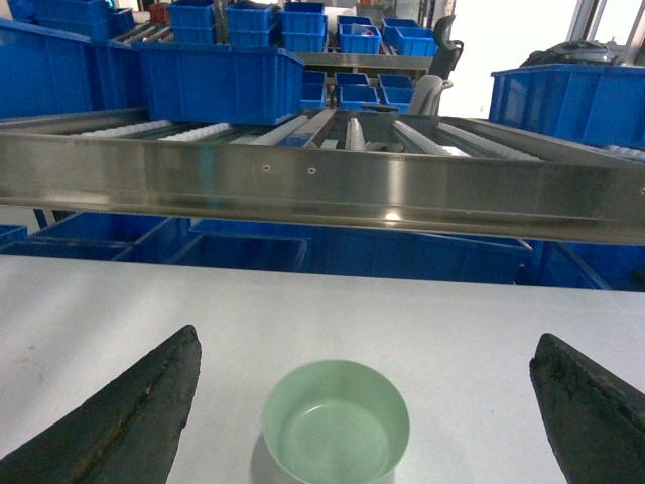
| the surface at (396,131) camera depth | 118.2 centimeters |
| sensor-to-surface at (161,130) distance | 94.4 centimeters |
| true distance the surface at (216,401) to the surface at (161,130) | 75.7 centimeters |
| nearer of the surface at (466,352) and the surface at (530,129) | the surface at (466,352) |
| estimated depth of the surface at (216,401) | 38.8 centimeters |
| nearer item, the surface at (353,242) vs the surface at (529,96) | the surface at (353,242) |
